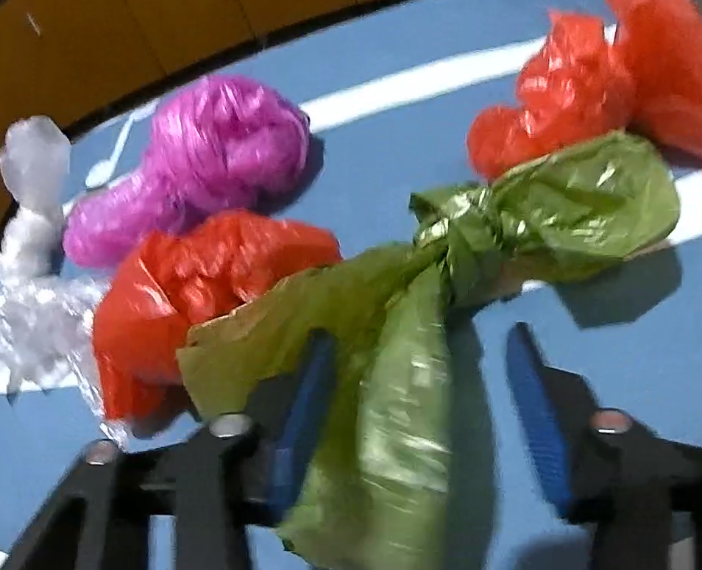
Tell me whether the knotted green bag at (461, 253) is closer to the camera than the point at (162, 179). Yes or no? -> yes
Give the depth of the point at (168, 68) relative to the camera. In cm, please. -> 141.1cm
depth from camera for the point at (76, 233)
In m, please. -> 0.200m
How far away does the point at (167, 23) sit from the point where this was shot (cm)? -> 126.2cm
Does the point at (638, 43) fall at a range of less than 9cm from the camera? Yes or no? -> no
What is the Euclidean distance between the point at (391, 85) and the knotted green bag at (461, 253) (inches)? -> 5.9in
